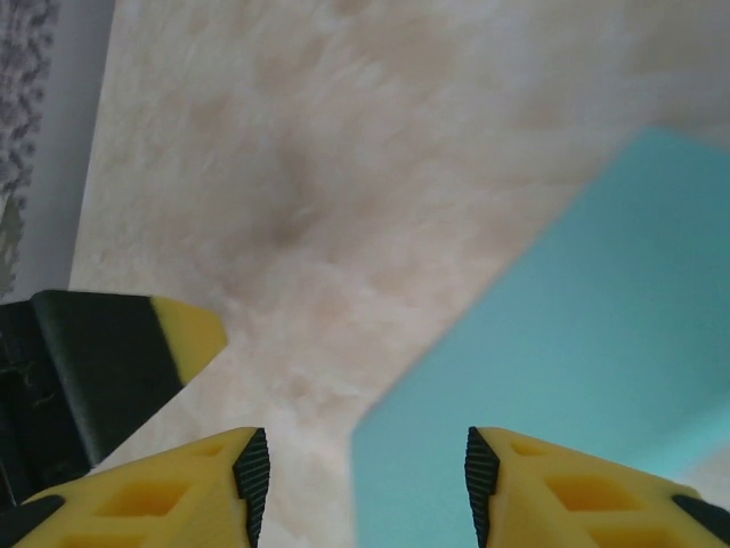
### From the spot at (x=326, y=288), how far is the spot at (x=456, y=287)? [inches]
3.2 in

### Find which of the spot at (x=326, y=288) and the spot at (x=456, y=287) lies farther from the camera.
the spot at (x=326, y=288)

### Could you check if the spot at (x=634, y=307) is closer to the camera than 10 in?
yes

### The spot at (x=665, y=355) is less than 8 in from camera, true?
yes

